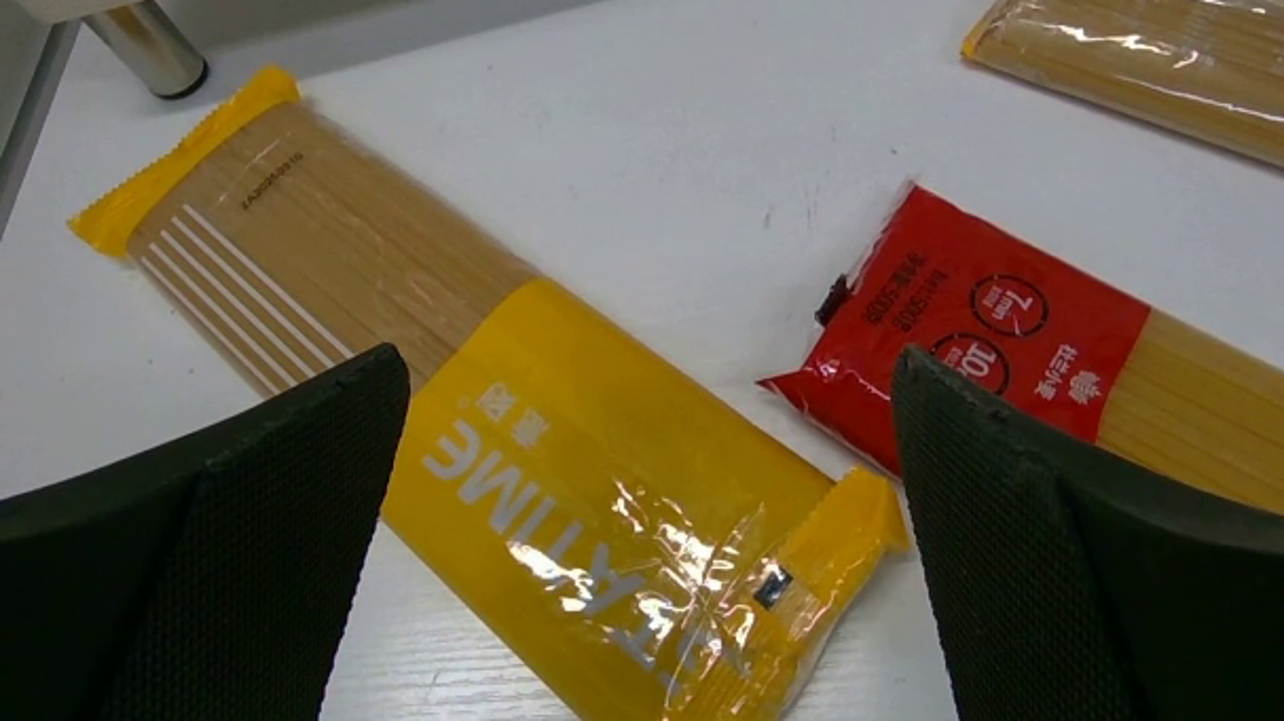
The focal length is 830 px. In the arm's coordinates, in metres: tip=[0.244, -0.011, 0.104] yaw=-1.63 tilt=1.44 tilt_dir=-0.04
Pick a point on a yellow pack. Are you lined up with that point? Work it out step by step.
Yellow pack: at (669, 567)
Spot straight below the gripper: (687, 486)
Error right in the picture ≈ -0.004 m
Error up in the picture ≈ -0.020 m
Picture right, in the arm's axes = (cos(yaw), sin(yaw)) = (cos(-1.63), sin(-1.63)) = (-0.059, -0.998)
Picture up, in the arm's axes = (-sin(yaw), cos(yaw)) = (0.998, -0.059)
Move = error right * picture right + error up * picture up = -0.004 * (-0.059, -0.998) + (-0.020) * (0.998, -0.059) = (-0.020, 0.005) m
Target = tip + move = (0.244, -0.011) + (-0.020, 0.005) = (0.224, -0.006) m
Length of the move = sqrt((-0.020)^2 + 0.005^2) = 0.021 m
Lined up (within 0.02 m)? 0.021 >= 0.02, so no
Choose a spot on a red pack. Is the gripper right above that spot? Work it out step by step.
Red pack: at (1012, 318)
Spot straight below the gripper: (687, 486)
Error right in the picture ≈ 0.089 m
Error up in the picture ≈ 0.041 m
Picture right, in the arm's axes = (cos(yaw), sin(yaw)) = (cos(-1.63), sin(-1.63)) = (-0.059, -0.998)
Picture up, in the arm's axes = (-sin(yaw), cos(yaw)) = (0.998, -0.059)
Move = error right * picture right + error up * picture up = 0.089 * (-0.059, -0.998) + 0.041 * (0.998, -0.059) = (0.036, -0.091) m
Target = tip + move = (0.244, -0.011) + (0.036, -0.091) = (0.280, -0.102) m
Length of the move = sqrt(0.036^2 + (-0.091)^2) = 0.098 m
Lined up (within 0.02 m)? 0.098 >= 0.02, so no
